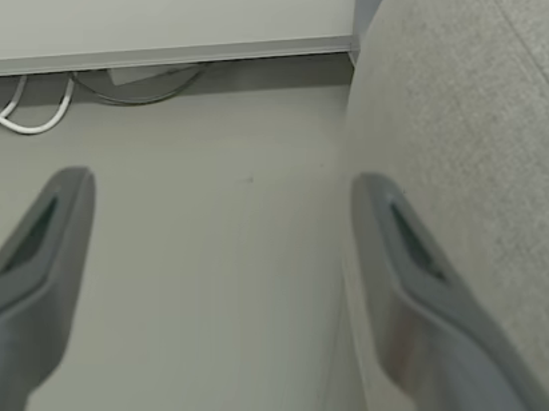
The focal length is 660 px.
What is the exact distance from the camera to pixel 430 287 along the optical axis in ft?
0.270

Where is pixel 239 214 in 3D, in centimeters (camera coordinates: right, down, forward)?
(-3.5, 0.8, 63.3)

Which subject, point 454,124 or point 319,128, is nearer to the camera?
point 454,124

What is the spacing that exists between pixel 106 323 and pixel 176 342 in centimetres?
6.3

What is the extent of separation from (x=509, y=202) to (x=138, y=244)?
44.4cm

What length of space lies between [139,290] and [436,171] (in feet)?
1.223

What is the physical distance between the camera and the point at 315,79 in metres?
0.776

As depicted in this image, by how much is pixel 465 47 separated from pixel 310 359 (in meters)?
0.328

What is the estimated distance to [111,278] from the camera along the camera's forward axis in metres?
0.581

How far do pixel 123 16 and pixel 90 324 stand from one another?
310 mm

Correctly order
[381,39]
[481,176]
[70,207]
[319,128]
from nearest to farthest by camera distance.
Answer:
[70,207] < [481,176] < [381,39] < [319,128]

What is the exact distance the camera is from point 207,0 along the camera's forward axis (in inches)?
25.52

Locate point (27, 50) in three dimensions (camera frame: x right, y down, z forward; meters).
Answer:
(-0.262, -0.164, 0.664)

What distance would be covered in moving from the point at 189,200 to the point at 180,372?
0.184 metres

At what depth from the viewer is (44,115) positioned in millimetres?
725

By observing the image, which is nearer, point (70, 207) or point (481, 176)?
point (70, 207)

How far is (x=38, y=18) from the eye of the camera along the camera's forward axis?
63.9 cm

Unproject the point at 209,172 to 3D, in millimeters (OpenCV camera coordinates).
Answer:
(-69, -34, 672)

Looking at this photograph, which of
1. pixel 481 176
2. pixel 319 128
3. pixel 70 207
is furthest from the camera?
pixel 319 128

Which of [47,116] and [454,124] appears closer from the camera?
[454,124]

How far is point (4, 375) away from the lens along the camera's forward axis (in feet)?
0.239

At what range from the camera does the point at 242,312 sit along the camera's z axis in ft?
1.830

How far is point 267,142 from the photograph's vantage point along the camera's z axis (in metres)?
0.703
